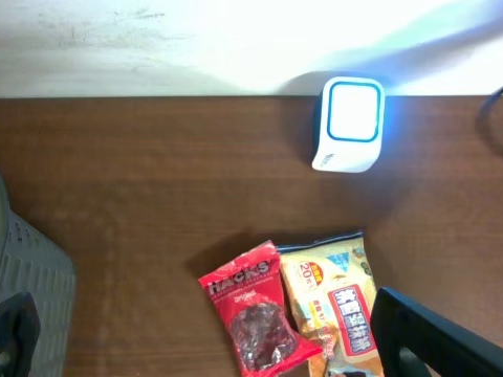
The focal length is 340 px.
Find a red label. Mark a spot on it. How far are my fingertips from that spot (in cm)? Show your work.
Where the fingertips would meet: pixel (204, 309), depth: about 9.5 cm
Red label: pixel (347, 298), depth: about 45.0 cm
Ahead = object depth - fingertip depth = 45.0 - 9.5 = 35.5 cm
Right of the fingertips: about 18.7 cm
Down from the fingertips: about 11.2 cm
Distance = sqrt(ahead^2 + right^2 + down^2) = sqrt(35.5^2 + 18.7^2 + 11.2^2) = 41.7 cm
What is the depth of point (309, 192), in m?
0.538
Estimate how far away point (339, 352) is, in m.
0.431
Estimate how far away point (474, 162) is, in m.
0.552
